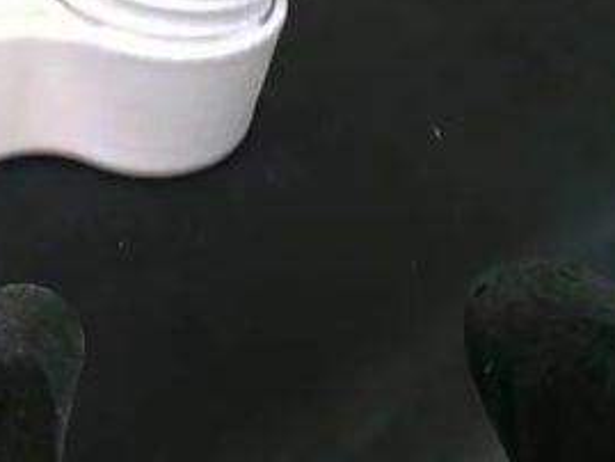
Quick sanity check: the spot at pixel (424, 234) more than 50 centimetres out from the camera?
No

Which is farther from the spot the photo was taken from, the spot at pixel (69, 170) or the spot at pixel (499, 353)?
The spot at pixel (69, 170)

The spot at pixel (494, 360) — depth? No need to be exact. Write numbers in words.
Ten centimetres

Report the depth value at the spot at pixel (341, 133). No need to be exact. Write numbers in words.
Twenty-four centimetres

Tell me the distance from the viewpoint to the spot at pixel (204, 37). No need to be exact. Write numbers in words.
Nineteen centimetres

